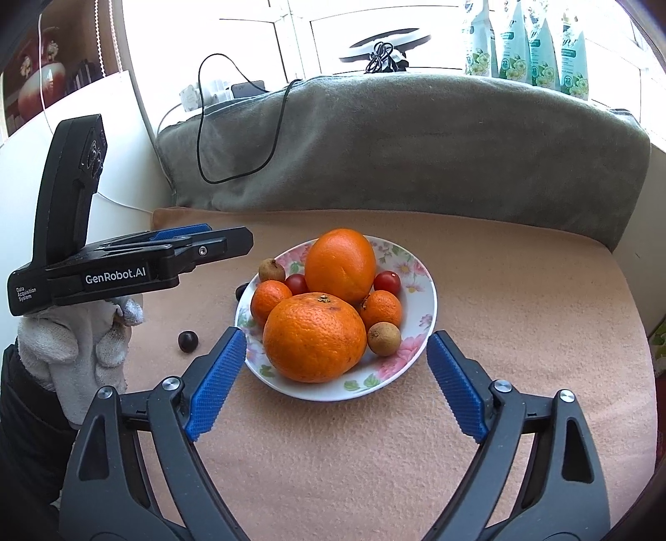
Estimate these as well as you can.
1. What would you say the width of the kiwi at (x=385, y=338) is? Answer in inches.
Around 0.9 inches across.
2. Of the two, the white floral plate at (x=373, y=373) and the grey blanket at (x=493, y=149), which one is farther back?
The grey blanket is deeper.
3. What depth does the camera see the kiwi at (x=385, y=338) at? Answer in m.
0.169 metres or so.
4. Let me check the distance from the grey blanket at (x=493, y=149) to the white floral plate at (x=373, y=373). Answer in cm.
approx 25.4 centimetres
